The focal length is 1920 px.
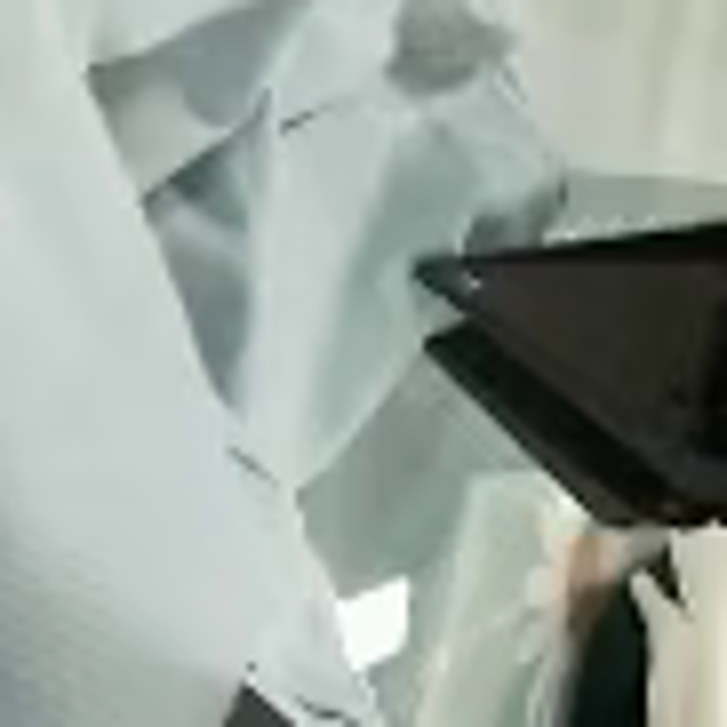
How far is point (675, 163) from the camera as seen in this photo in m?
0.63

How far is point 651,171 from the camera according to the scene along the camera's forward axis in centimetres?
60.9

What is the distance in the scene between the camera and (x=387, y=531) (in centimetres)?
45.9

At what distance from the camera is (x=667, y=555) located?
0.67 metres

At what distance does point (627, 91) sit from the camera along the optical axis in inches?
22.71

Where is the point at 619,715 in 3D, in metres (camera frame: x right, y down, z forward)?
(0.086, 0.119, 0.657)

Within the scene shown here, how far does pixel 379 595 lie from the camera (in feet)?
1.51

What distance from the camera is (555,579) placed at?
0.58 metres

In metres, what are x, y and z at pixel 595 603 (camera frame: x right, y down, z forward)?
(0.073, 0.076, 0.617)

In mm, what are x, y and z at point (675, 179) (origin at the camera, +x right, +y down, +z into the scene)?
(100, -59, 633)

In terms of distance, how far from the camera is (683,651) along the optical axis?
0.65 meters

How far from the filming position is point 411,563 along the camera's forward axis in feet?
1.56
